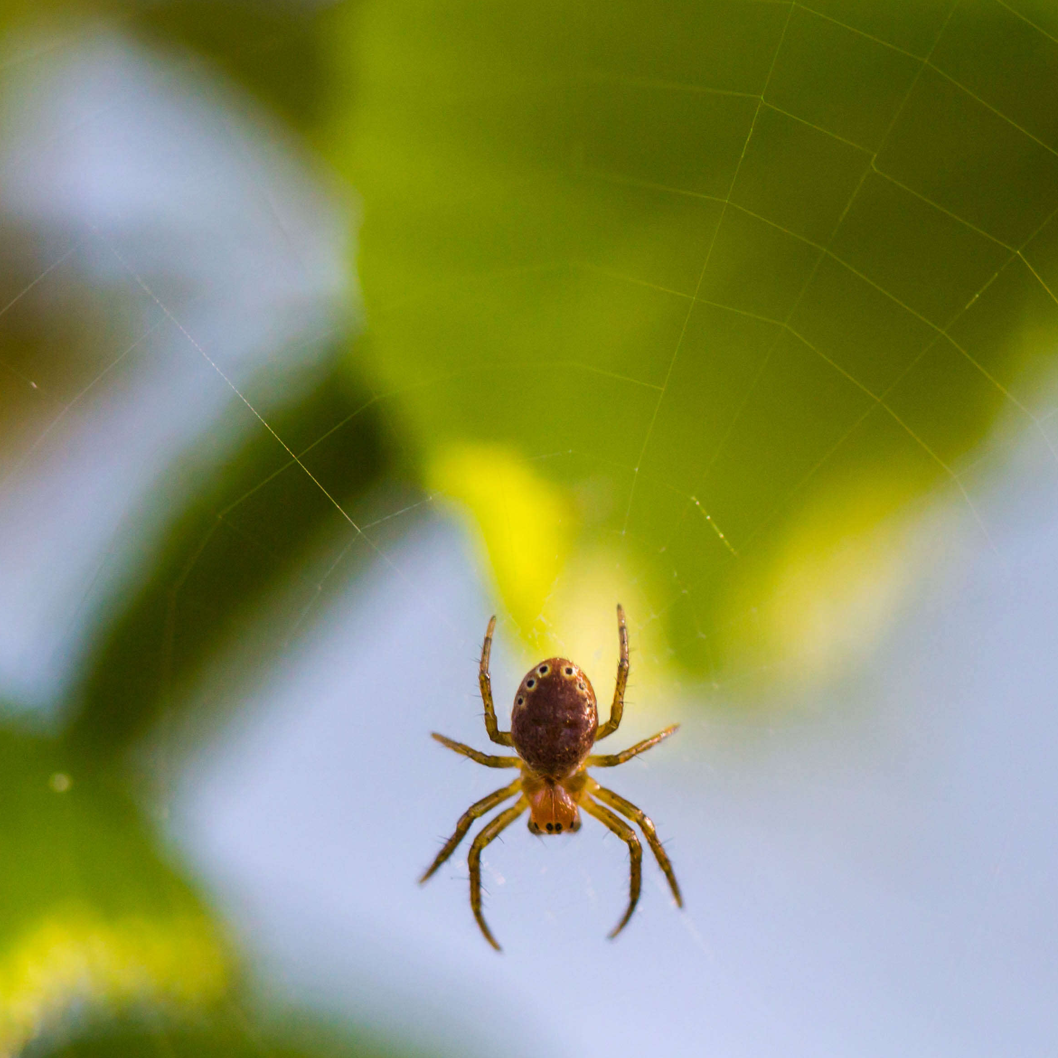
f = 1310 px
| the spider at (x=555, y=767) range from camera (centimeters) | 5.6 |
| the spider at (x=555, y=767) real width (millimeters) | 10 |
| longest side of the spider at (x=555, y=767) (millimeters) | 15 |
